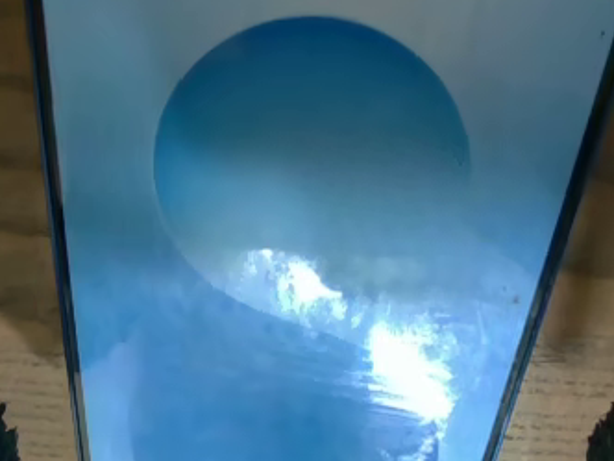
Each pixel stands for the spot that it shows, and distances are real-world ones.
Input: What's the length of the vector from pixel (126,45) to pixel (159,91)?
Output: About 0.7 centimeters
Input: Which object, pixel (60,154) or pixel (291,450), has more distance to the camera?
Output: Pixel (291,450)
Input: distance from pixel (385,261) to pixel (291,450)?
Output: About 4.1 centimeters
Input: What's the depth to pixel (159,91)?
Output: About 8.0 centimeters
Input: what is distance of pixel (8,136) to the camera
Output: About 8.9 centimeters
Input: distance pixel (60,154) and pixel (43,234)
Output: About 1.8 centimeters
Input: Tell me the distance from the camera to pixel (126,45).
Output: About 7.7 centimeters
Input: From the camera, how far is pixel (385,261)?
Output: About 9.1 centimeters
